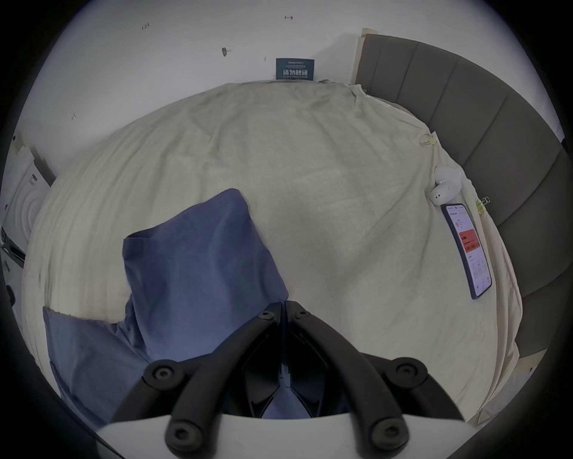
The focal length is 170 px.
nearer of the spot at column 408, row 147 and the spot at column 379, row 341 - The spot at column 379, row 341
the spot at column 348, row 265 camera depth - 16.1 cm
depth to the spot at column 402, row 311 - 13.7 cm
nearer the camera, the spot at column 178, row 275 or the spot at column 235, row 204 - The spot at column 178, row 275
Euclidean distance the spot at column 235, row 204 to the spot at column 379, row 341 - 20.9 cm
